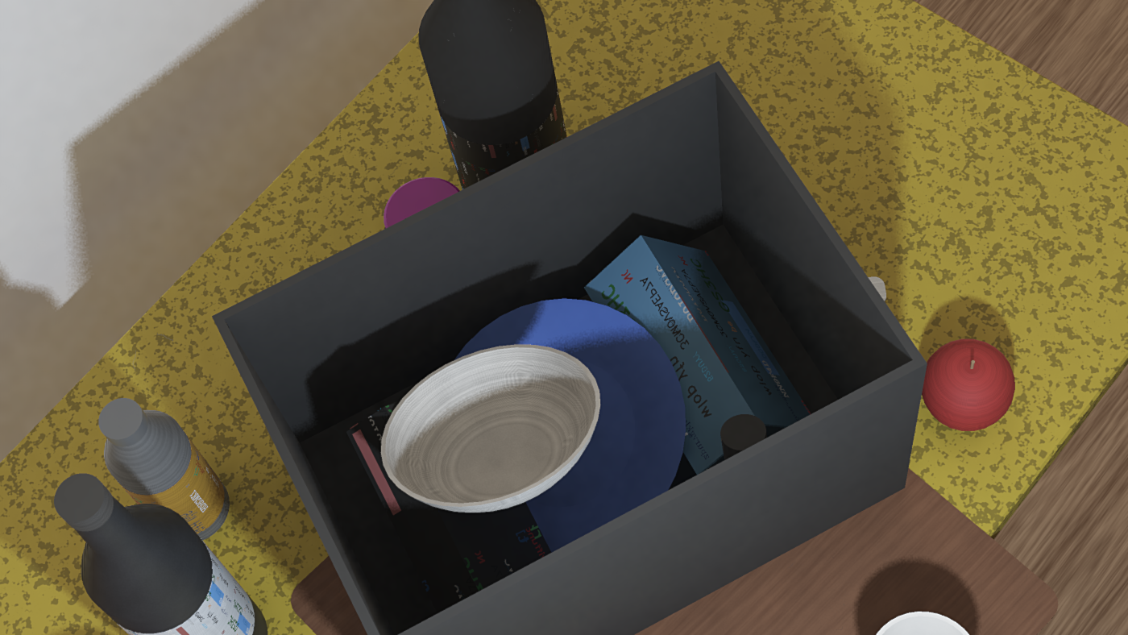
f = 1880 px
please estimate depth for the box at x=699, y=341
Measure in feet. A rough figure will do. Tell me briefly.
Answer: Somewhere near 4 feet.
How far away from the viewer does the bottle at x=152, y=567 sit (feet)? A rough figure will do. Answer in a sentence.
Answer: It's 4 feet away.
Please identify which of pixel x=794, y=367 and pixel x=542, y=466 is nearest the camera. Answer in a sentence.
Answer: It's pixel x=542, y=466.
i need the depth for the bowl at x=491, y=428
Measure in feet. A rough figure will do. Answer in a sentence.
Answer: The depth is 4 feet.
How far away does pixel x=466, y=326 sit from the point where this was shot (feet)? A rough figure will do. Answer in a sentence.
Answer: I'd estimate 5 feet.
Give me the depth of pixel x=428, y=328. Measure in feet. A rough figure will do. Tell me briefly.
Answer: 4 feet.
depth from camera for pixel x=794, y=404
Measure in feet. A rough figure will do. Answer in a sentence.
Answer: I'd say 4 feet.
